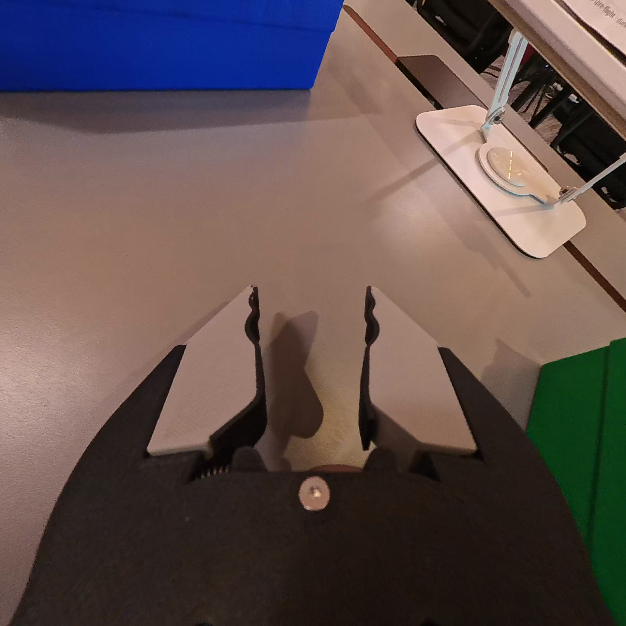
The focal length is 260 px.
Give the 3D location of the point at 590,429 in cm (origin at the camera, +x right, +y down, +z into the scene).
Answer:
(16.9, 7.1, 15.9)

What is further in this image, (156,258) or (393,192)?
(393,192)

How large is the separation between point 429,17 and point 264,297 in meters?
2.420

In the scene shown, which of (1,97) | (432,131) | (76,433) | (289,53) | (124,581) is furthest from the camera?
(432,131)

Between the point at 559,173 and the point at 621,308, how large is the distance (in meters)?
0.215

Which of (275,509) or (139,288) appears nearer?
(275,509)

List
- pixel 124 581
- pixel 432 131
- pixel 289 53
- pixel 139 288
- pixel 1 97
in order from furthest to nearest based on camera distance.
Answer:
pixel 432 131 > pixel 289 53 > pixel 1 97 > pixel 139 288 > pixel 124 581

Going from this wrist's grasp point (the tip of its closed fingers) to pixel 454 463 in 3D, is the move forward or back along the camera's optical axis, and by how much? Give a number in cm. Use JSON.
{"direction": "back", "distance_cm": 9.4}

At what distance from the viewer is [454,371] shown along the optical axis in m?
0.082

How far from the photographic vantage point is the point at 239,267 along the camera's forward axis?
0.185 metres

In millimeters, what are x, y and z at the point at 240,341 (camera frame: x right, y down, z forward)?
(-26, 10, 93)

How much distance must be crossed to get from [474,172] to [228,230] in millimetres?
298

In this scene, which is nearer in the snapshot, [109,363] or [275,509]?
[275,509]

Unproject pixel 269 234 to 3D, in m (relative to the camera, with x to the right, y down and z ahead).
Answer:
(-0.034, -0.060, 0.203)

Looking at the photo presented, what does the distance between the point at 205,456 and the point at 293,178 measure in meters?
0.229

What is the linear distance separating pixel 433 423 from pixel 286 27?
0.314 m

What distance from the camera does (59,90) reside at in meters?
0.195

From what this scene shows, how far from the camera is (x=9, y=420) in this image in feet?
0.404

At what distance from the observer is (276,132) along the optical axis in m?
0.248

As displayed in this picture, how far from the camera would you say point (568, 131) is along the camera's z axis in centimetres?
128.1

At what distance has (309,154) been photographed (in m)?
0.249

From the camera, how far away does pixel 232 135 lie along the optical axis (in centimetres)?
23.1

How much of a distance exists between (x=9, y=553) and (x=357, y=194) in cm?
30.3

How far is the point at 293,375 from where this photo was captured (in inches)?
6.61

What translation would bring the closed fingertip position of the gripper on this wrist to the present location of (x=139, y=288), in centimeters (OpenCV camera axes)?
(-10.7, -0.1, 0.9)

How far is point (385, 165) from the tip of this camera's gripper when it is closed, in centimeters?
20.2

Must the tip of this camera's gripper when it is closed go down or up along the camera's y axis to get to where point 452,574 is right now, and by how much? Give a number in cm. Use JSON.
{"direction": "down", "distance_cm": 5.5}
